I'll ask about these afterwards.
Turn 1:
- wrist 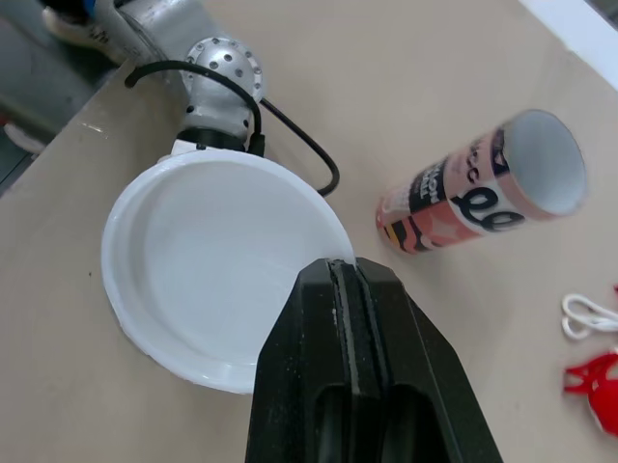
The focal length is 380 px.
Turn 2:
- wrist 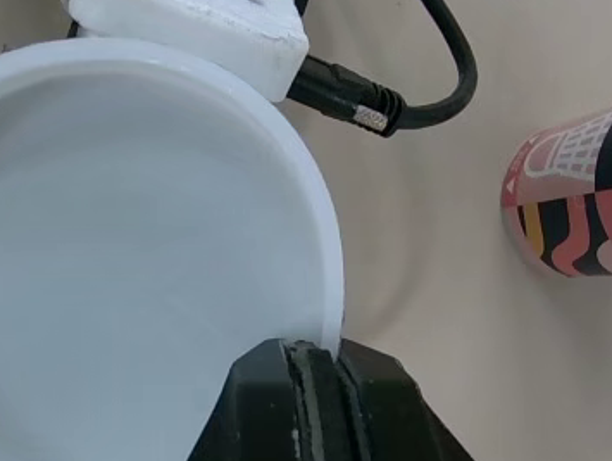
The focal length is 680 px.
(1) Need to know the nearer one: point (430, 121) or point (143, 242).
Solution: Point (143, 242)
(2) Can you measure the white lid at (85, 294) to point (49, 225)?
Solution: 12 millimetres
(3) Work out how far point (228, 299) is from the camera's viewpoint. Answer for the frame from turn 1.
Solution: 113 millimetres
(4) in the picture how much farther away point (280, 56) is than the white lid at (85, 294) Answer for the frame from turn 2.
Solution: 23 millimetres
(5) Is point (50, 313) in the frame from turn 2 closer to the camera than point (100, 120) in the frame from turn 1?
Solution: Yes
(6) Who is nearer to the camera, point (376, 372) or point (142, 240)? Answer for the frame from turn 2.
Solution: Point (376, 372)
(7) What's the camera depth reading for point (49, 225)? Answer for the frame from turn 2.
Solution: 99 millimetres
